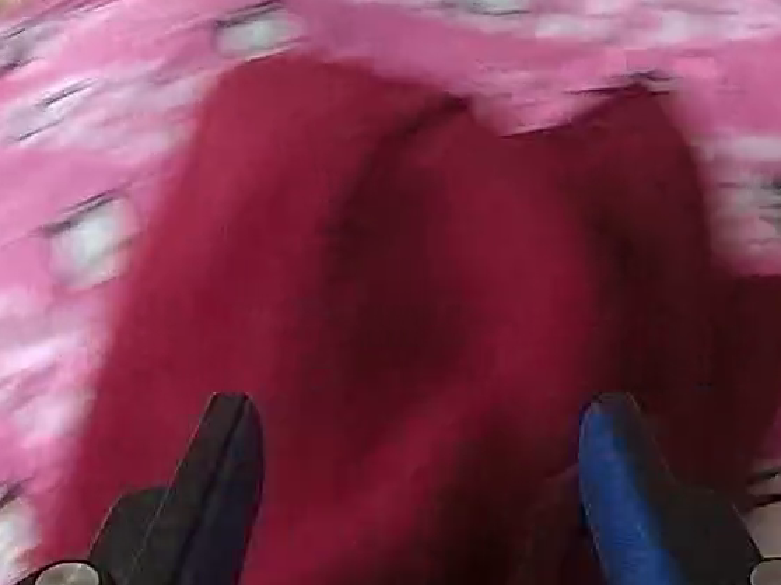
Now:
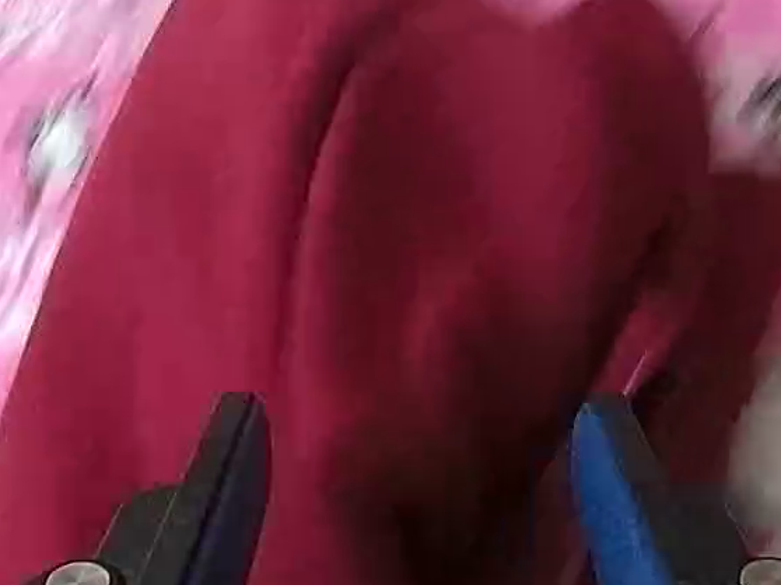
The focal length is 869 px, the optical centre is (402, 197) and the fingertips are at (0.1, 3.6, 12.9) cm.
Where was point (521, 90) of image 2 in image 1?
[536, 186]
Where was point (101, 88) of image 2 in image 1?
[126, 181]
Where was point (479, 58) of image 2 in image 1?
[493, 162]
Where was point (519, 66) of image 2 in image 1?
[535, 162]
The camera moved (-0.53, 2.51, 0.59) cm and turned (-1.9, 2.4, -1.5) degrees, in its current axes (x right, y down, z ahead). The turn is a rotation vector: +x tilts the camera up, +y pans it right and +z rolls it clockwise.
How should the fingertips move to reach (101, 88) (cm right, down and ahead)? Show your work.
In image 1: (126, 181)
Lens distortion: too large to triangulate
Depth by eye ≈ 34.7 cm
Right of the camera ≈ -12.6 cm
Down from the camera ≈ -4.6 cm
From the fingertips = (right, down, depth) - fingertips = (-12.6, -4.6, 34.7) - (0.1, 3.6, 12.9) = (-12.7, -8.2, 21.8) cm
Between the fingers? no
